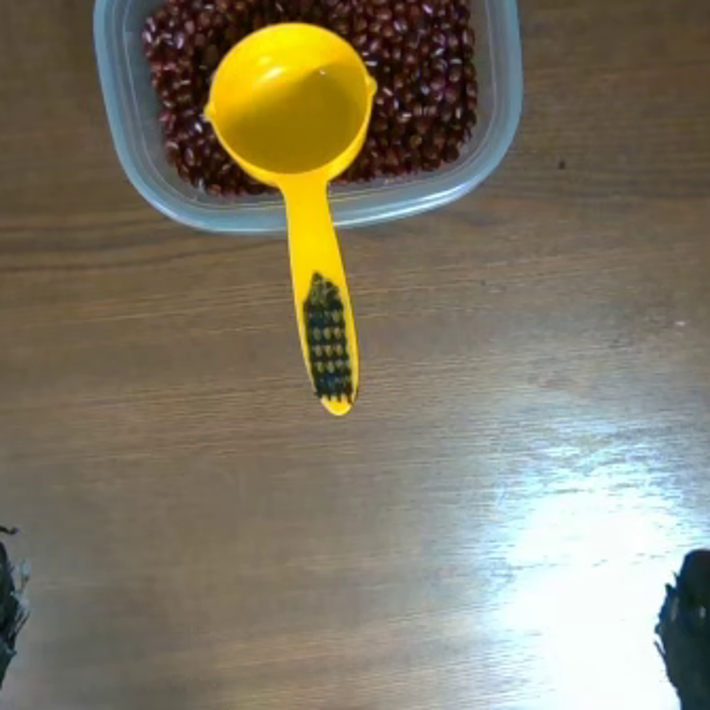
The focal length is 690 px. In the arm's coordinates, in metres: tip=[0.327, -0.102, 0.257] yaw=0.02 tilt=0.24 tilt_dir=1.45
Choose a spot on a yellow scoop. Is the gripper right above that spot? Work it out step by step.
Yellow scoop: pixel (302, 202)
Going straight down, the gripper lands at: (335, 335)
Offset right in the picture ≈ -0.013 m
Offset up in the picture ≈ 0.049 m
Picture right, in the arm's axes = (cos(yaw), sin(yaw)) = (cos(0.02), sin(0.02)) = (1.000, 0.020)
Picture up, in the arm's axes = (-sin(yaw), cos(yaw)) = (-0.020, 1.000)
Move = offset right × picture right + offset up × picture up = -0.013 × (1.000, 0.020) + 0.049 × (-0.020, 1.000) = (-0.014, 0.049) m
Target = tip + move = (0.327, -0.102) + (-0.014, 0.049) = (0.313, -0.053) m
Length of the move = √((-0.014)² + 0.049²) = 0.051 m
Lined up (within 0.02 m)? 0.051 ≥ 0.02, so no
